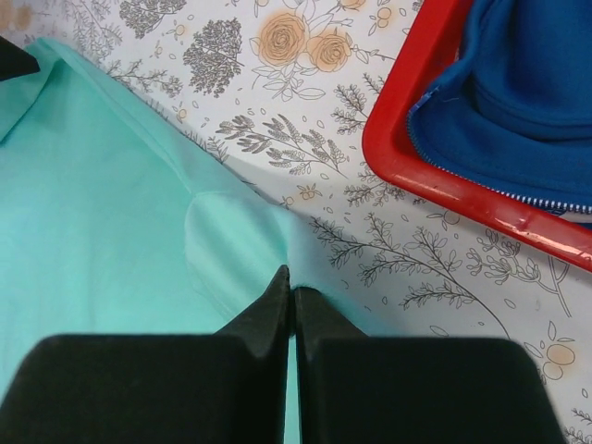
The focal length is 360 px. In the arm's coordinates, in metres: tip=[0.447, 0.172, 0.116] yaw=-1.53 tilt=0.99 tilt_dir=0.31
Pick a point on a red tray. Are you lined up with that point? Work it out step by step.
Red tray: at (428, 51)
Where the gripper would land if lowered straight down: (352, 264)
Error right in the image ≈ 0.055 m
Error up in the image ≈ 0.093 m
Image right, in the arm's axes = (cos(yaw), sin(yaw)) = (cos(-1.53), sin(-1.53)) = (0.041, -0.999)
Image up, in the arm's axes = (-sin(yaw), cos(yaw)) = (0.999, 0.041)
Move = error right × image right + error up × image up = 0.055 × (0.041, -0.999) + 0.093 × (0.999, 0.041) = (0.095, -0.051) m
Goal = tip + move = (0.447, 0.172) + (0.095, -0.051) = (0.542, 0.121) m
Length of the move = √(0.095² + (-0.051)²) = 0.108 m
Lined up (within 0.02 m)? 0.108 ≥ 0.02, so no
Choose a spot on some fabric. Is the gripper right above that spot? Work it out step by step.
Fabric: at (130, 233)
Where the gripper would land if lowered straight down: (352, 264)
Error right in the image ≈ -0.193 m
Error up in the image ≈ 0.024 m
Image right, in the arm's axes = (cos(yaw), sin(yaw)) = (cos(-1.53), sin(-1.53)) = (0.041, -0.999)
Image up, in the arm's axes = (-sin(yaw), cos(yaw)) = (0.999, 0.041)
Move = error right × image right + error up × image up = -0.193 × (0.041, -0.999) + 0.024 × (0.999, 0.041) = (0.016, 0.194) m
Goal = tip + move = (0.447, 0.172) + (0.016, 0.194) = (0.463, 0.366) m
Length of the move = √(0.016² + 0.194²) = 0.195 m
Lined up (within 0.02 m)? 0.195 ≥ 0.02, so no
